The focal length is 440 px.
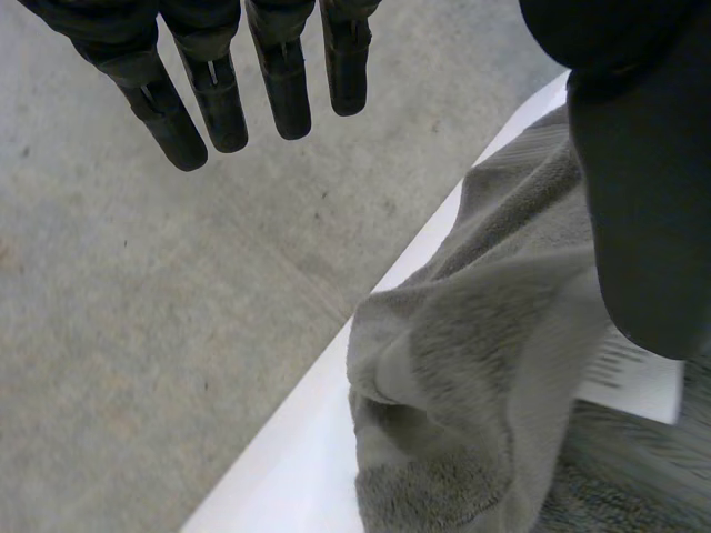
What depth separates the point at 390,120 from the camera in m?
0.811

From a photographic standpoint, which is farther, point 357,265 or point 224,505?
point 357,265

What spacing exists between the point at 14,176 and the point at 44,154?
0.045 meters

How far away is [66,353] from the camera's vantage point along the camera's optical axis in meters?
0.548

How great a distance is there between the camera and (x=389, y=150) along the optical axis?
798mm

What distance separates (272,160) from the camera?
70.5cm

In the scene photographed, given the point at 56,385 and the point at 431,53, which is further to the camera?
the point at 431,53

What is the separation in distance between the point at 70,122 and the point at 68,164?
63 mm

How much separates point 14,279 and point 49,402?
16.0 cm

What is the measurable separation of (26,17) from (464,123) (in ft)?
2.421

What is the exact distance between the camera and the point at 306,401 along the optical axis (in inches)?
23.06

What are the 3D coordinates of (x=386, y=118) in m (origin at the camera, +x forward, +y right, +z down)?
(0.809, 0.055, -0.283)

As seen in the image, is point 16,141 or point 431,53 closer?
point 16,141

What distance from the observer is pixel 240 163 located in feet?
2.243

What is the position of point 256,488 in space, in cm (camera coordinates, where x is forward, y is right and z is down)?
(50.3, -11.7, 25.3)

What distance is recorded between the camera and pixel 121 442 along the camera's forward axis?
0.554 meters

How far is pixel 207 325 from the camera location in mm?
620

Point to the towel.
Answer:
(478,366)
